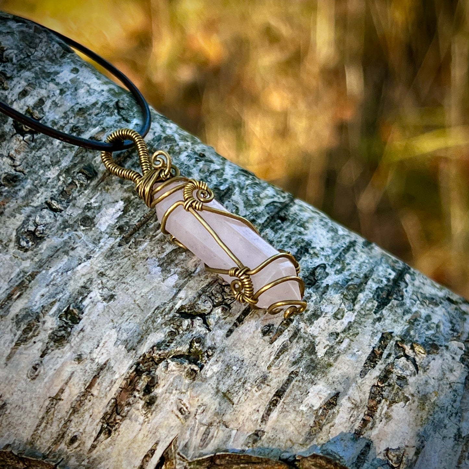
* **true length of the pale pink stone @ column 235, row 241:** 1.3 inches
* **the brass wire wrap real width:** 0.5 inches
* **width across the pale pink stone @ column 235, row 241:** 0.4 inches
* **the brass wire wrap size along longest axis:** 1.9 inches
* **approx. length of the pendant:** 1.9 inches
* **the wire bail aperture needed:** 0.3 inches
